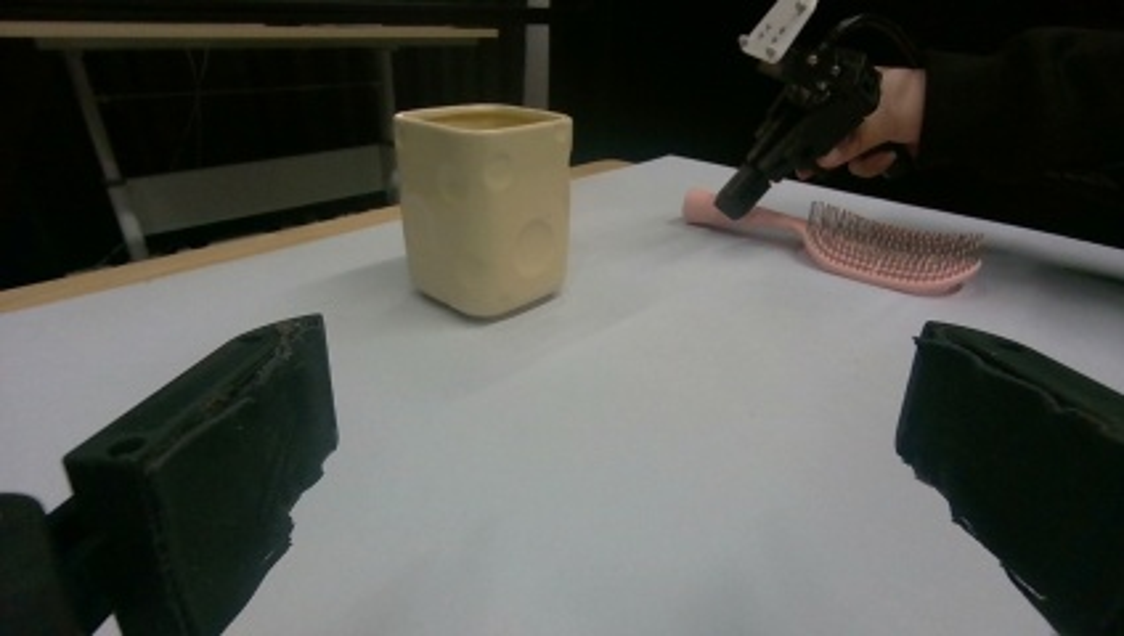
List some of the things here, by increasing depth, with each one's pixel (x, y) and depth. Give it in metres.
1. yellow ceramic cup: [483, 186]; 0.296 m
2. pink hairbrush: [841, 242]; 0.446 m

